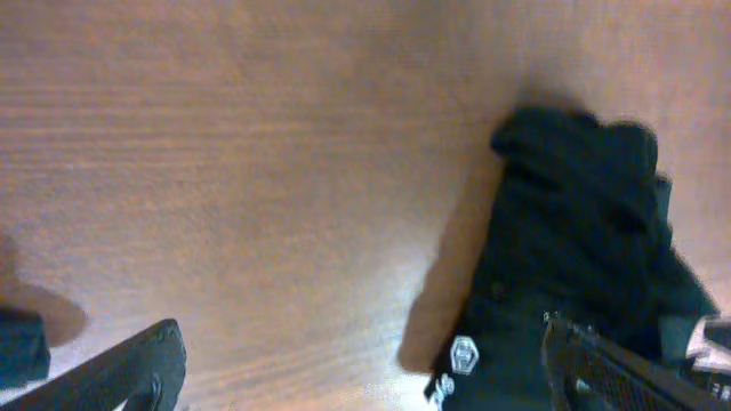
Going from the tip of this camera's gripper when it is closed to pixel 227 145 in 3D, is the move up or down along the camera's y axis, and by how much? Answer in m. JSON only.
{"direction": "up", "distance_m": 0.071}

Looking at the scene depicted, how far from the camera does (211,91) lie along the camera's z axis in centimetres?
22.1

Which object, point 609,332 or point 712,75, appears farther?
point 712,75

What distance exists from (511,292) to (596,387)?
19.1 centimetres

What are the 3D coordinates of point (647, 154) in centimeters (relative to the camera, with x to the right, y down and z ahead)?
(19.7, -3.6, 25.7)

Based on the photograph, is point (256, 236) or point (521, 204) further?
point (521, 204)

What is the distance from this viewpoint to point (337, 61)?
9.37 inches

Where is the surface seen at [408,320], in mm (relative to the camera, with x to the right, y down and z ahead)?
(32, 87, 284)

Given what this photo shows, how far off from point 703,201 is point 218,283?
1.434 feet

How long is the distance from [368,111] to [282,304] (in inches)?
5.65

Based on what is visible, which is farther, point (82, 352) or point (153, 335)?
point (82, 352)

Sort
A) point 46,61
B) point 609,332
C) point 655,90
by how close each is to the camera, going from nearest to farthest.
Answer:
point 46,61
point 609,332
point 655,90

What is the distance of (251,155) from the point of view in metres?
0.233

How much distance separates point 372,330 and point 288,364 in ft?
0.213

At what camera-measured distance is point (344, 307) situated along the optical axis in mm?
267

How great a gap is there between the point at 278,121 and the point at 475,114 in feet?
0.463

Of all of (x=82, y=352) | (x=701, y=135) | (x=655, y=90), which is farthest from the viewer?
(x=701, y=135)

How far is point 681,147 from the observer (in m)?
0.333

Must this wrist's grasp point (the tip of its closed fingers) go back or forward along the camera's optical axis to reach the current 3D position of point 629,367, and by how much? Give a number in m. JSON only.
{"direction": "back", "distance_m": 0.029}

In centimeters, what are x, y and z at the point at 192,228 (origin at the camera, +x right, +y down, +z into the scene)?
(-10.9, 1.4, 23.1)

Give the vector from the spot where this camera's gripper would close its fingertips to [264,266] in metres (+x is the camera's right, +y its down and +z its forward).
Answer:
(-0.067, 0.007, 0.151)

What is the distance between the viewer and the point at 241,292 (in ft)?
0.805

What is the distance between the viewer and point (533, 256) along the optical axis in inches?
10.10

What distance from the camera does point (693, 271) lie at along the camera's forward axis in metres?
0.364

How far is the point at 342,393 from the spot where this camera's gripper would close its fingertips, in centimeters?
21.3

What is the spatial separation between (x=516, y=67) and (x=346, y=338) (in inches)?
9.31

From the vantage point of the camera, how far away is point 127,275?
0.225 metres
